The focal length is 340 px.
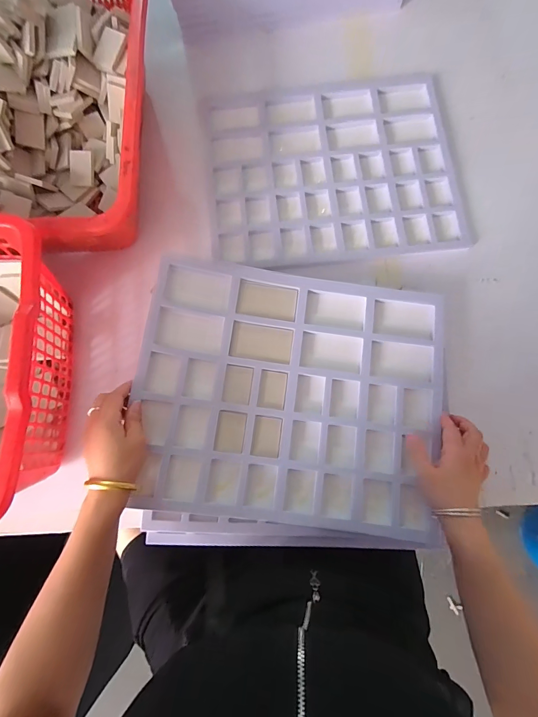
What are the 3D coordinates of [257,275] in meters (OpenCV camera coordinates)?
(-0.018, -0.126, 0.519)

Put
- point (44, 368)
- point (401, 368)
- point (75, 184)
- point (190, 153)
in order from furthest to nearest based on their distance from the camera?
point (190, 153), point (75, 184), point (401, 368), point (44, 368)

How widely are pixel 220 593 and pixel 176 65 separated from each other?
875 mm

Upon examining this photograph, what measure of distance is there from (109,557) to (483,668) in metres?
0.404

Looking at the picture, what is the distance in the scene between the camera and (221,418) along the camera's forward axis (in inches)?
18.40

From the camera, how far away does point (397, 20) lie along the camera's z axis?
0.641 meters

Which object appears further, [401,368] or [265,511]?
[401,368]

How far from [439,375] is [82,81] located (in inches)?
27.14

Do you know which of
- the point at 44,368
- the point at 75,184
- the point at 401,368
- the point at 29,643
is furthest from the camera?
the point at 75,184

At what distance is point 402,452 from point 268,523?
8.16 inches

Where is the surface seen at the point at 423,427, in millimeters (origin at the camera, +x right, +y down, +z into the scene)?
(214, 96, 473)

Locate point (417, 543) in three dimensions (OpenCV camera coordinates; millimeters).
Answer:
(194, 242, 447)

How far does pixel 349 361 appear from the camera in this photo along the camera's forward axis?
504 mm

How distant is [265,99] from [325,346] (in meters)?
0.480

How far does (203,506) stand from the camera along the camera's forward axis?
44.7 cm

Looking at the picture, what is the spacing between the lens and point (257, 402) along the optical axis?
18.86 inches

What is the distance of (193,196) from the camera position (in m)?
0.591

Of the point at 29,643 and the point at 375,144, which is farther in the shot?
the point at 375,144

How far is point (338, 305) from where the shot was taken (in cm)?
52.3

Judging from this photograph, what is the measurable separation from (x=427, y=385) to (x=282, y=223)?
347 mm

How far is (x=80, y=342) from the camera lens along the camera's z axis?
0.543 m

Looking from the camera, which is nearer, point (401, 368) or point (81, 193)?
point (401, 368)

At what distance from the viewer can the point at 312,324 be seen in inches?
20.28
